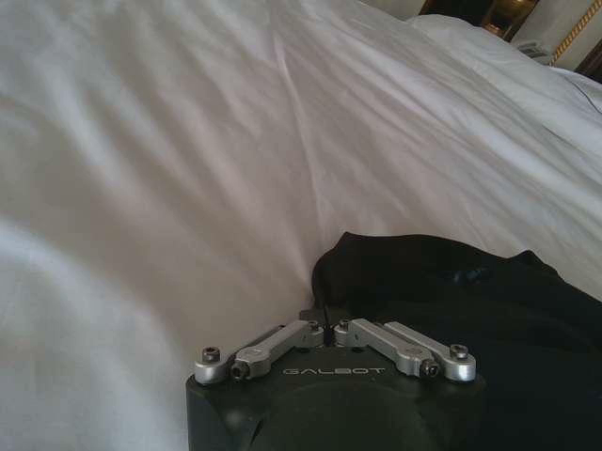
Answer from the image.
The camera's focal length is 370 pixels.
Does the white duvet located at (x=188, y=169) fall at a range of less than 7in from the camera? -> no
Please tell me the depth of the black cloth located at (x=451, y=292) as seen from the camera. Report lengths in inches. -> 10in
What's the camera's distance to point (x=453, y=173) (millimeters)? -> 422mm
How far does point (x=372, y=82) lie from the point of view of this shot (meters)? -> 0.57m
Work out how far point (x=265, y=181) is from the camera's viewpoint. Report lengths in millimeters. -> 273mm
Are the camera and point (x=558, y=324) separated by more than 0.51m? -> no
